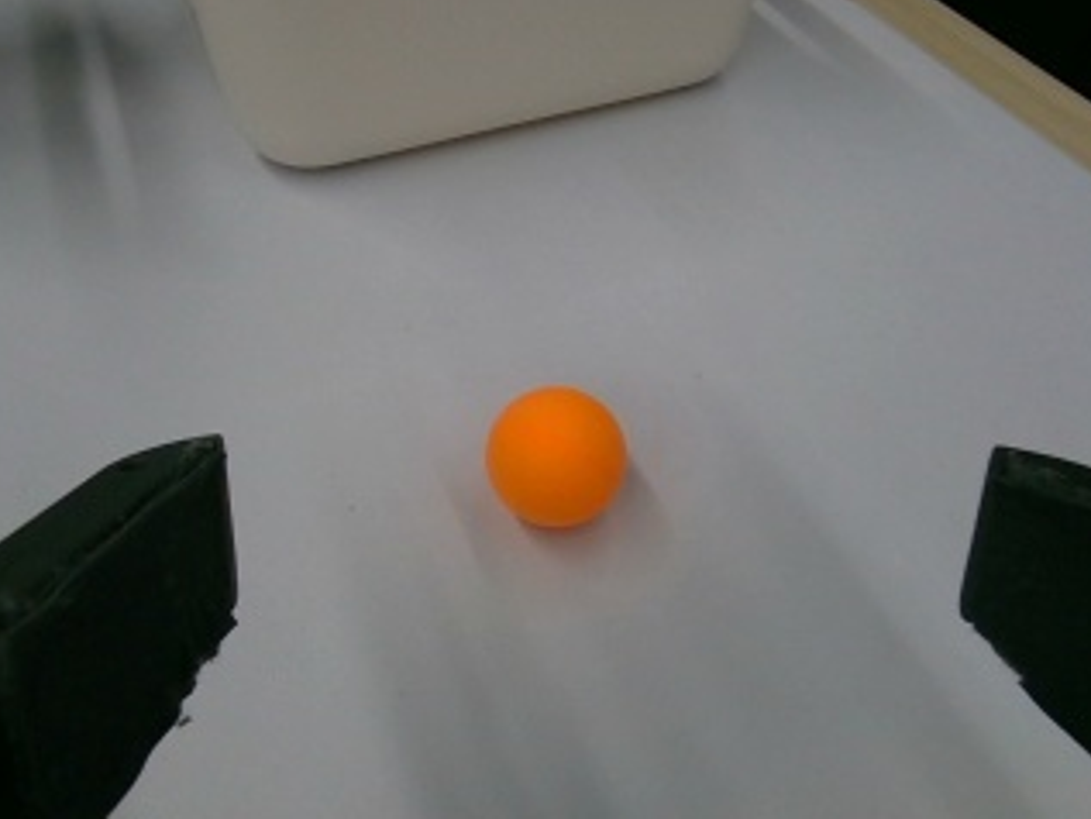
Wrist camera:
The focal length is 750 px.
Question: Tell me how wide the ball is. Answer 'N/A' if you can't see it.
Answer: ~0.039 metres

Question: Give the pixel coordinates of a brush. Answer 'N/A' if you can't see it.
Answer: N/A

Question: Depth to the bin at (x=466, y=60), please. Answer 'N/A' if you can't see it.
Answer: ~0.293 metres

